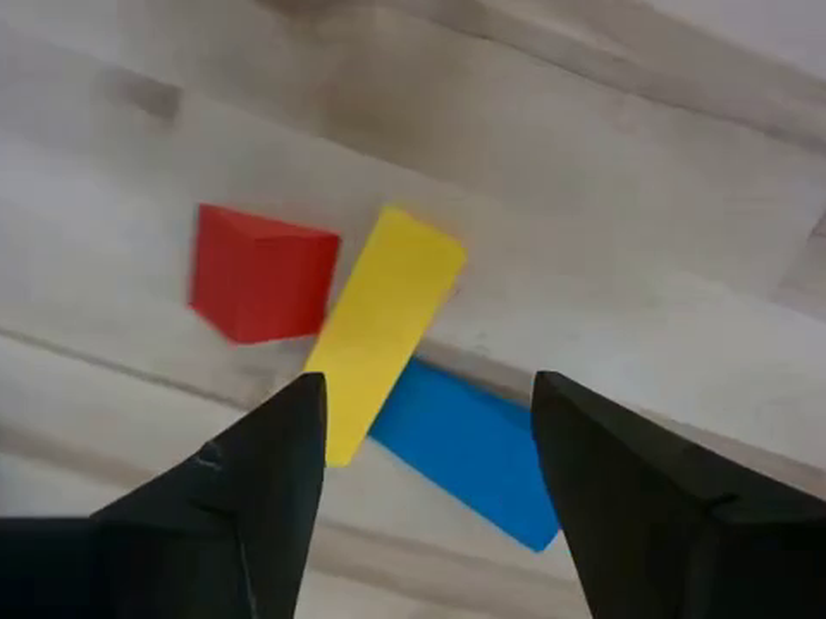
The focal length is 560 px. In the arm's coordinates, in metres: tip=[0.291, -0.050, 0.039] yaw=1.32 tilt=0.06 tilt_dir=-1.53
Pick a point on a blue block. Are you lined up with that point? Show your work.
Blue block: at (470, 449)
Going straight down, the gripper lands at: (440, 320)
Error right in the picture ≈ 0.010 m
Error up in the picture ≈ -0.043 m
Picture right, in the arm's axes = (cos(yaw), sin(yaw)) = (cos(1.32), sin(1.32)) = (0.248, 0.969)
Picture up, in the arm's axes = (-sin(yaw), cos(yaw)) = (-0.969, 0.248)
Move = error right × picture right + error up × picture up = 0.010 × (0.248, 0.969) + (-0.043) × (-0.969, 0.248) = (0.044, -0.001) m
Target = tip + move = (0.291, -0.050) + (0.044, -0.001) = (0.335, -0.051) m
Distance to move = √(0.044² + (-0.001)²) = 0.044 m
Lined up (within 0.02 m)? 0.044 ≥ 0.02, so no
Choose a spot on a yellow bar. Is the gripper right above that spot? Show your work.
Yellow bar: at (379, 332)
Going straight down, the gripper lands at: (440, 320)
Error right in the picture ≈ -0.017 m
Error up in the picture ≈ -0.003 m
Picture right, in the arm's axes = (cos(yaw), sin(yaw)) = (cos(1.32), sin(1.32)) = (0.248, 0.969)
Picture up, in the arm's axes = (-sin(yaw), cos(yaw)) = (-0.969, 0.248)
Move = error right × picture right + error up × picture up = -0.017 × (0.248, 0.969) + (-0.003) × (-0.969, 0.248) = (-0.001, -0.017) m
Target = tip + move = (0.291, -0.050) + (-0.001, -0.017) = (0.290, -0.067) m
Distance to move = √((-0.001)² + (-0.017)²) = 0.017 m
Lined up (within 0.02 m)? 0.017 < 0.02, so yes
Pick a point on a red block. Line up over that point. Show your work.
Red block: at (258, 272)
Going straight down, the gripper lands at: (440, 320)
Error right in the picture ≈ -0.048 m
Error up in the picture ≈ 0.011 m
Picture right, in the arm's axes = (cos(yaw), sin(yaw)) = (cos(1.32), sin(1.32)) = (0.248, 0.969)
Picture up, in the arm's axes = (-sin(yaw), cos(yaw)) = (-0.969, 0.248)
Move = error right × picture right + error up × picture up = -0.048 × (0.248, 0.969) + 0.011 × (-0.969, 0.248) = (-0.023, -0.044) m
Target = tip + move = (0.291, -0.050) + (-0.023, -0.044) = (0.268, -0.094) m
Distance to move = √((-0.023)² + (-0.044)²) = 0.050 m
Lined up before moving (within 0.02 m)? 0.050 ≥ 0.02, so no
